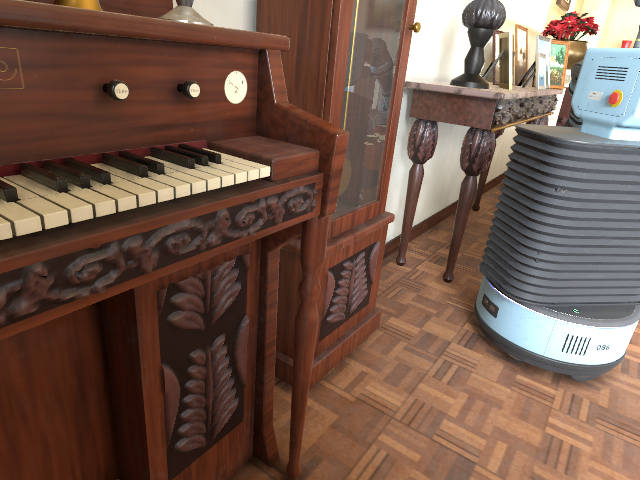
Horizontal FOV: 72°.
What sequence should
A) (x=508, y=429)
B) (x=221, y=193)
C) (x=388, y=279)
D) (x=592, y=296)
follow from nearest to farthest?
(x=221, y=193)
(x=508, y=429)
(x=592, y=296)
(x=388, y=279)

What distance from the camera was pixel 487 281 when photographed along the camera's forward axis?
1.571 m

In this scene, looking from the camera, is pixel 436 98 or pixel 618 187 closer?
pixel 618 187

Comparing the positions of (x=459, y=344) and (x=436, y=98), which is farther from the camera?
(x=436, y=98)

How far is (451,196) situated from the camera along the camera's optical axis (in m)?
2.866

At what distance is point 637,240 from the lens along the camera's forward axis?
135.3cm

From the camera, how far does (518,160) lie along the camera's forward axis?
1382 millimetres

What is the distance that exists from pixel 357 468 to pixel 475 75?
150.3 cm

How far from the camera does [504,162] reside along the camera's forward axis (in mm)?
3856

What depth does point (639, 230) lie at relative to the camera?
4.385 ft

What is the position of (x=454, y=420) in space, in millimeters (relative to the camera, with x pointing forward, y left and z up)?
(1240, -378, -507)

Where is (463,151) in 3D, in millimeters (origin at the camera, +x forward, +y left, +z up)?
(1793, -583, 359)

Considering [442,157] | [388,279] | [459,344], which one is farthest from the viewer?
[442,157]

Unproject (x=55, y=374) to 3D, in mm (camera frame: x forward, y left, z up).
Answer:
(689, 413, -210)

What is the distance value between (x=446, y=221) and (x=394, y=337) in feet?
4.662

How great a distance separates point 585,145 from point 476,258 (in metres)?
1.174

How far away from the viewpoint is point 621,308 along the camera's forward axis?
1427mm

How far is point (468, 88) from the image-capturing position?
5.483 ft

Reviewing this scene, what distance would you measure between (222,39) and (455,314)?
1448 millimetres

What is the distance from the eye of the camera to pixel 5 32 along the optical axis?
44.6 cm

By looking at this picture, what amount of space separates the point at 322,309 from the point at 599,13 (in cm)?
520.8

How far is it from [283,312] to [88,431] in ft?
1.938

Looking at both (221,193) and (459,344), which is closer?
(221,193)
